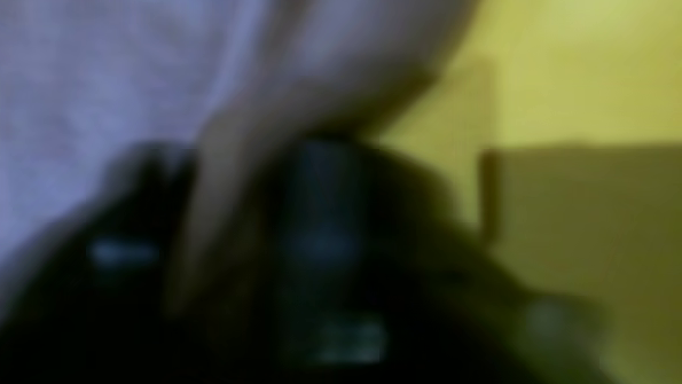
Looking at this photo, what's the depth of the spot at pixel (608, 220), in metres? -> Around 0.098 metres
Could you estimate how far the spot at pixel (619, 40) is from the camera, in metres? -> Around 0.098 metres
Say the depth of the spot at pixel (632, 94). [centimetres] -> Around 9.8 centimetres
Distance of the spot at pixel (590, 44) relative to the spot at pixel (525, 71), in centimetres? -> Around 1.0 centimetres
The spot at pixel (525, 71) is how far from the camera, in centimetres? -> Around 9.7 centimetres
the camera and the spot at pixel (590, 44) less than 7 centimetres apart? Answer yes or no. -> No
